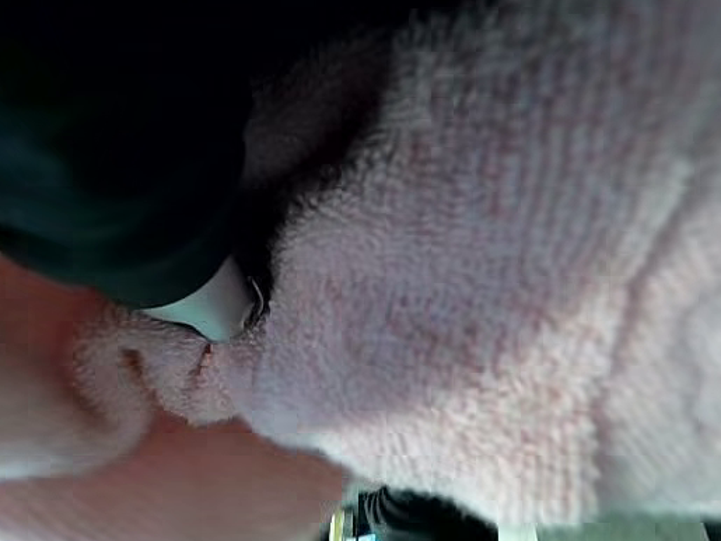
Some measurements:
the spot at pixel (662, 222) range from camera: 3 in
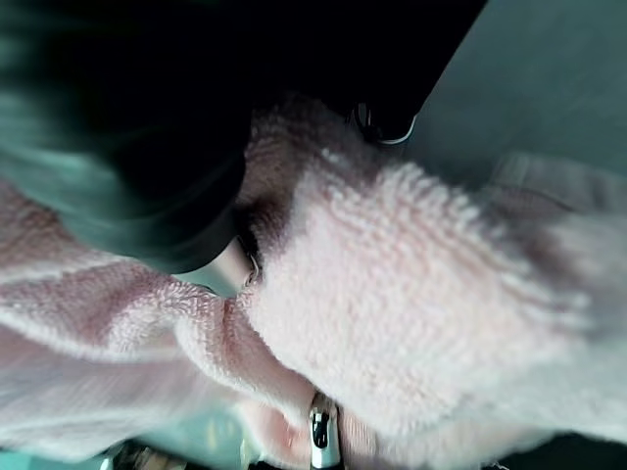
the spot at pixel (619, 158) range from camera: 6 in
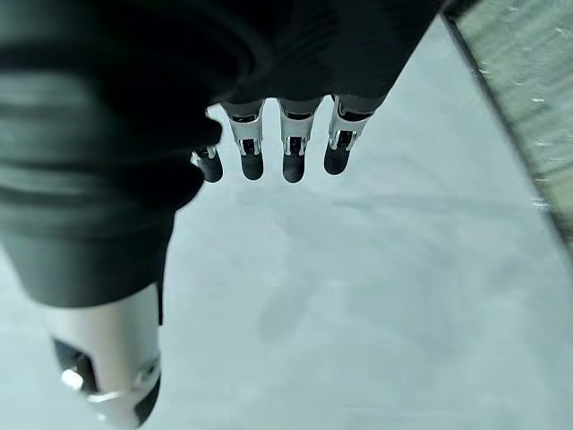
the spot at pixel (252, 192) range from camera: 10 in
